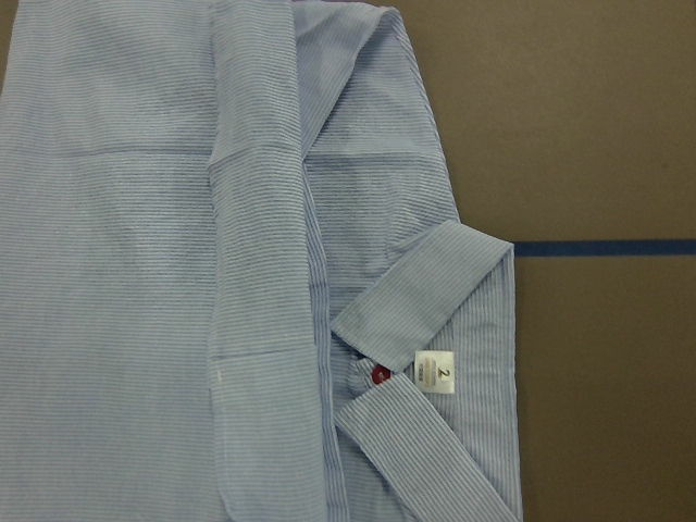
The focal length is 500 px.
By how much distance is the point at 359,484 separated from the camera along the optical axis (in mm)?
296

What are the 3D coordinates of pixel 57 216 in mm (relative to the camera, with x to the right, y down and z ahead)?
(-202, -29, 346)

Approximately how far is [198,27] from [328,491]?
324mm

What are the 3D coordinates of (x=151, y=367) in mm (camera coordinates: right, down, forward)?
(-123, 67, 313)

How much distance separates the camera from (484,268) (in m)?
0.30

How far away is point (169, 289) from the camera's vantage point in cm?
32.5

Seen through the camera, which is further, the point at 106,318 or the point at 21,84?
the point at 21,84

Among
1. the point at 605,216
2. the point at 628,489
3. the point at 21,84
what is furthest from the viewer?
the point at 21,84

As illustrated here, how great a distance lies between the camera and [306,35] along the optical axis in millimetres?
348

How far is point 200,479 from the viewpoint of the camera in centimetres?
29.8

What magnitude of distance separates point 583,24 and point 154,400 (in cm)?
37.5

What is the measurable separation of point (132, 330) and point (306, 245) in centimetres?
13.1

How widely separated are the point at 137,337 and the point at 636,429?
0.31 meters

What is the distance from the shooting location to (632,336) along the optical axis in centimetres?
30.4

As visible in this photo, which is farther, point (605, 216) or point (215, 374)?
point (605, 216)

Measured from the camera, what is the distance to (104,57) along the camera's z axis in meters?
0.37

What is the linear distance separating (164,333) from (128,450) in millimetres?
73

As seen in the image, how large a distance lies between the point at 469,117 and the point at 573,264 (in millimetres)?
118

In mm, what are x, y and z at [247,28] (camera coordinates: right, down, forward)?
(-65, -148, 323)

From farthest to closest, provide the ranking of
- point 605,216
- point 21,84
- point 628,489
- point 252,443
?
point 21,84 → point 605,216 → point 628,489 → point 252,443

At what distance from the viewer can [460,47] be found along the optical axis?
13.75 inches

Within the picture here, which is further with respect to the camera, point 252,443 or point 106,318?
point 106,318

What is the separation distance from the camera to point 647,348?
30.2 cm
